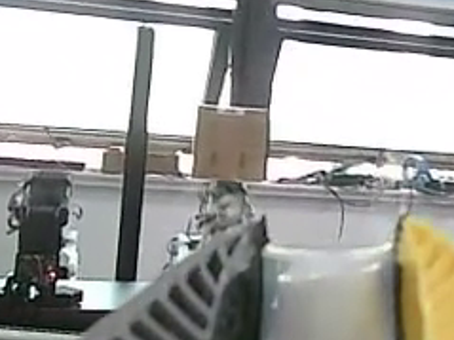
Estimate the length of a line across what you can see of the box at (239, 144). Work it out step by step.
Actual size ≈ 18.4 cm
Opposite edges: (194, 141), (266, 146)
Size in pixels = √((266 − 194)² + (146 − 141)²) = 72 px
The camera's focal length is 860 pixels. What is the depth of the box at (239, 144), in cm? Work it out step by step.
Depth = focal length × actual size ÷ size in pixels = 860 × 18.4 ÷ 72 = 219.8 cm
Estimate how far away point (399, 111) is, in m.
2.529
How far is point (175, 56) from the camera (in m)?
2.333
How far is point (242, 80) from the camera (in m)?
2.363
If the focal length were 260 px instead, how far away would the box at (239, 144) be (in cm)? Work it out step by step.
Depth = focal length × actual size ÷ size in pixels = 260 × 18.4 ÷ 72 = 66.4 cm
